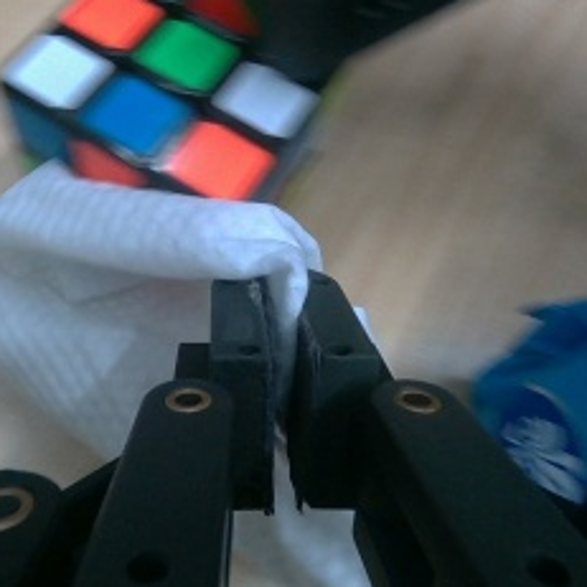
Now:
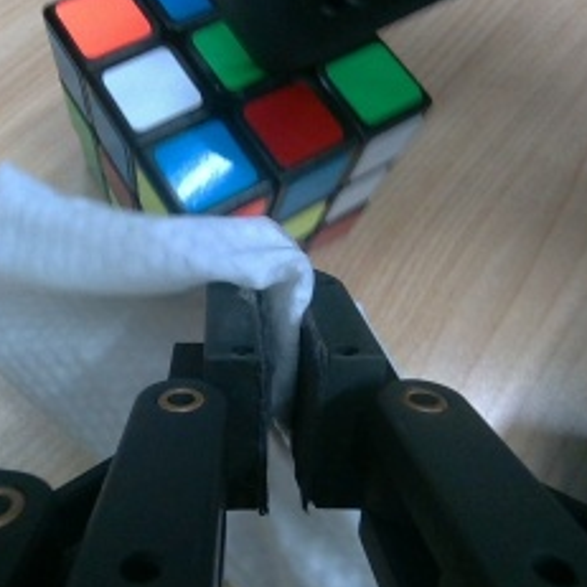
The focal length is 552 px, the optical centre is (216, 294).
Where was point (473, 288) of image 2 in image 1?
[345, 251]
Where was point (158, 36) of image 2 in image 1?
moved
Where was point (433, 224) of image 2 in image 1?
[302, 197]
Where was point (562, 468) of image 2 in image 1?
hidden
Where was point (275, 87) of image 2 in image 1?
moved
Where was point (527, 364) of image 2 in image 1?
[402, 317]
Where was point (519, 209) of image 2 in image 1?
[382, 174]
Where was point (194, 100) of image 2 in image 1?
moved
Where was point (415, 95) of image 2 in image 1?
moved
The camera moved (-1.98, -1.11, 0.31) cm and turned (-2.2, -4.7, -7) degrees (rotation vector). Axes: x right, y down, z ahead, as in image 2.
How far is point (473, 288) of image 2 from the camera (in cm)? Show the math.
In image 1: (345, 251)
Lens distortion: small
Corrected for the turn = (345, 251) rotated by (2.2, 4.7, 7) degrees = (400, 248)
Parallax in x = 400 − 473 = -73 px
Pixels from centre = 400 − 216 = 184 px
Depth = (focal length × move right − pixels from centre × move ahead) ÷ parallax = (552 × (-1.98) − 184 × 0.31) ÷ (-73) = (-1092.96 − 57.04) ÷ (-73) = -1150 ÷ (-73) = 15.8 cm
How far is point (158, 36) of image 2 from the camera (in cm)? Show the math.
In image 1: it moved, so can't triangulate
Depth ≈ 10.1 cm
